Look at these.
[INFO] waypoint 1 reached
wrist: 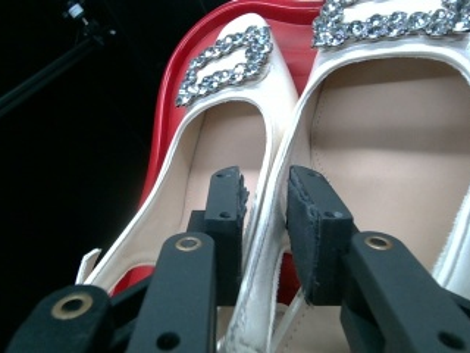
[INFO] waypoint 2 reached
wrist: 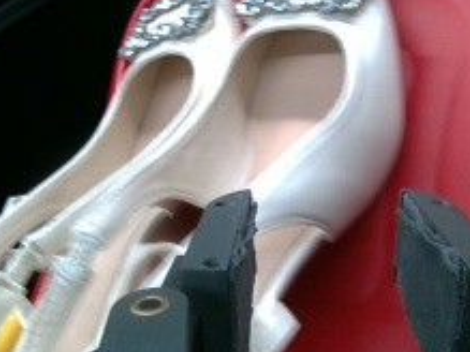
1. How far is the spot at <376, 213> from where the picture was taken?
~184 mm
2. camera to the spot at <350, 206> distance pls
~177 mm
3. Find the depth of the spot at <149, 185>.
~184 mm
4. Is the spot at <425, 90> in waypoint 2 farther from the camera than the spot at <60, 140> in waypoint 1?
Nope
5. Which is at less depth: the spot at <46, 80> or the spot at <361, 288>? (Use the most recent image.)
The spot at <361, 288>
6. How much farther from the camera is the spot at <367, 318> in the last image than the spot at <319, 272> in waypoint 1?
96 mm
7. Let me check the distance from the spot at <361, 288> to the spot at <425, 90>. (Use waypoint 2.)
~86 mm
